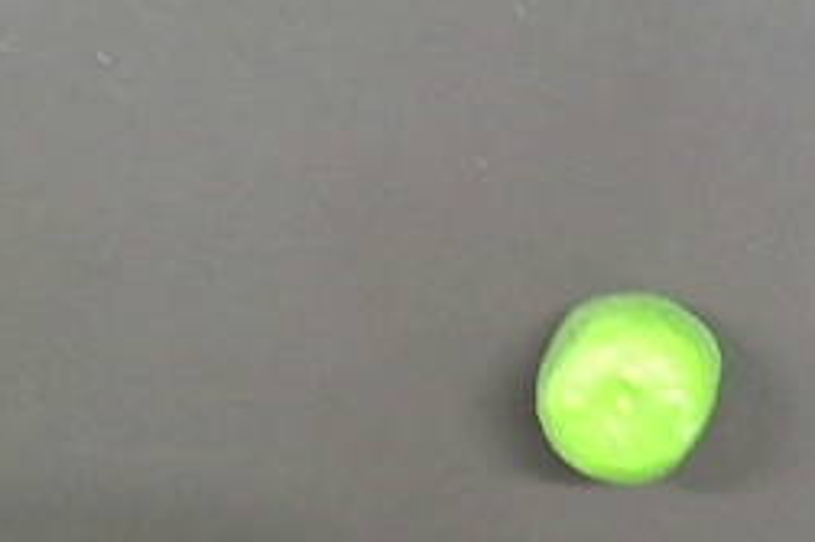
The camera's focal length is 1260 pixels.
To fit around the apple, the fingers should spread 6.8 centimeters.
